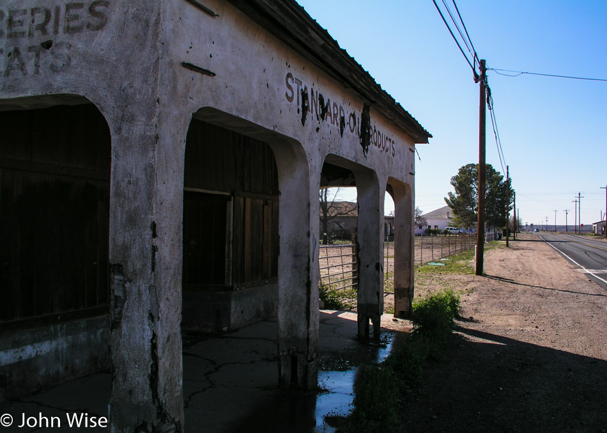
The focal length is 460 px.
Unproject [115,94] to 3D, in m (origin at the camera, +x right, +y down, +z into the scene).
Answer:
(-1.29, -0.84, 3.16)

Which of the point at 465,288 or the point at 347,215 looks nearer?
the point at 465,288

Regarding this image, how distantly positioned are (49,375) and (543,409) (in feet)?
17.3

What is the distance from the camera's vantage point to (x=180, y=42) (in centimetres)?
329

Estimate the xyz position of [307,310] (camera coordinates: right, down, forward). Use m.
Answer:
(0.05, 1.04, 5.06)

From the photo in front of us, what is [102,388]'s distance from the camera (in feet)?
16.1

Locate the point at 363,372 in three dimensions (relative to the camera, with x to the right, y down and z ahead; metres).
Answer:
(0.77, 2.01, 5.89)

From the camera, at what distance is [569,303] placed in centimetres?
1177

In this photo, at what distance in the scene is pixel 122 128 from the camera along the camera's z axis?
123 inches

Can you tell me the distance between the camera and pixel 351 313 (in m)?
10.2

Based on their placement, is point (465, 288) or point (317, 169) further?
point (465, 288)

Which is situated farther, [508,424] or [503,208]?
[503,208]

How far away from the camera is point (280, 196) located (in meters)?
5.18

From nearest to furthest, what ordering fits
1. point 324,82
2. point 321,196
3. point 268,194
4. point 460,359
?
1. point 324,82
2. point 460,359
3. point 268,194
4. point 321,196

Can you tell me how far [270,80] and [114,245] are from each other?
224 cm

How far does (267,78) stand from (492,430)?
4.02 m

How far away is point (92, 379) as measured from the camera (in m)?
5.17

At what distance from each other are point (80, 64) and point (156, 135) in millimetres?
825

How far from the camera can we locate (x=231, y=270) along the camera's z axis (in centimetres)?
785

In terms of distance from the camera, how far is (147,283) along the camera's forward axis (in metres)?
3.05

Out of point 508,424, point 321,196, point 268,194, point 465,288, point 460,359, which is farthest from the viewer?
point 321,196

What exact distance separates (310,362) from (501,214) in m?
67.0

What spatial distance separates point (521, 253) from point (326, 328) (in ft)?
94.6
